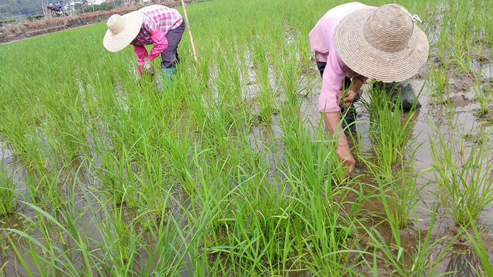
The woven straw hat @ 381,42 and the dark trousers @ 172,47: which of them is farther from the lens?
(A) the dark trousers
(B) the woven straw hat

(A)

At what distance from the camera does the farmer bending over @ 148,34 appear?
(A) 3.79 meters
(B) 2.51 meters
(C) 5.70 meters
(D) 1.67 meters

(A)

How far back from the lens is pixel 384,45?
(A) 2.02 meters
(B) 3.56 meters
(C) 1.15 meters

(A)

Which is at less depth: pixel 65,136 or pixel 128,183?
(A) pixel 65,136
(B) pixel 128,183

(B)

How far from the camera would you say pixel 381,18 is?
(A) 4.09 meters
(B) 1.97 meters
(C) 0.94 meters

(B)

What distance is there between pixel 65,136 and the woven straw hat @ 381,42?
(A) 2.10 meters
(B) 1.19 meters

(A)

